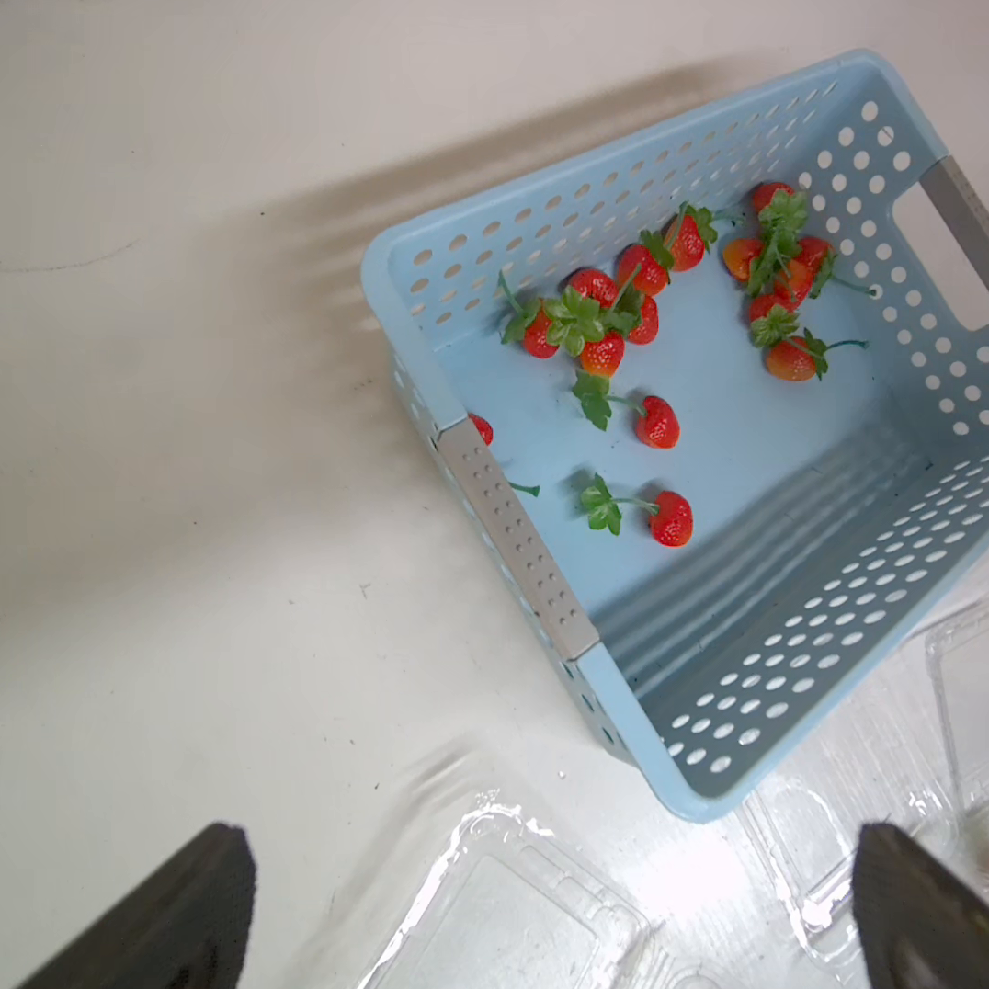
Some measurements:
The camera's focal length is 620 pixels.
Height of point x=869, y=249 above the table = 4 centimetres.
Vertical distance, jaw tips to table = 17 centimetres.
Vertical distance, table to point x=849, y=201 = 4 centimetres.
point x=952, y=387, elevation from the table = 3 centimetres.
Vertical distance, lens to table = 27 centimetres.
